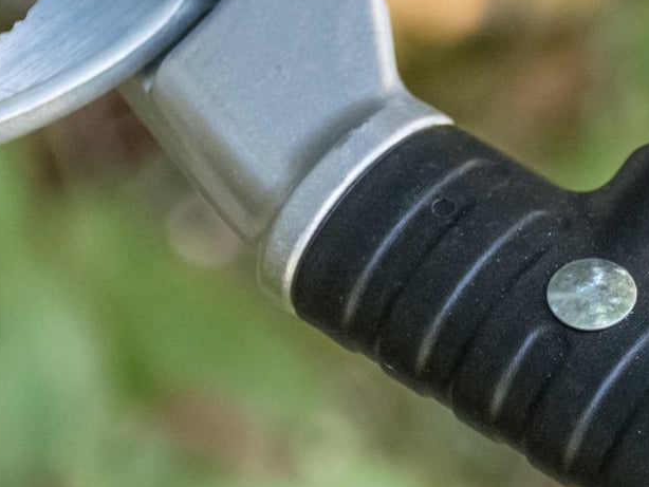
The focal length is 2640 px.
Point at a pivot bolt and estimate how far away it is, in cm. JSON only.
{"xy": [591, 294], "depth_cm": 40.1}
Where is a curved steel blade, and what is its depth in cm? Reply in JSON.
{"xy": [6, 72], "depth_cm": 40.5}
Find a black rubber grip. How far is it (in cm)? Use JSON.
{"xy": [504, 336], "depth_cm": 39.9}
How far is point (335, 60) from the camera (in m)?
0.423
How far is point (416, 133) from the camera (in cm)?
41.4
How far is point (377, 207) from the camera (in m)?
0.407
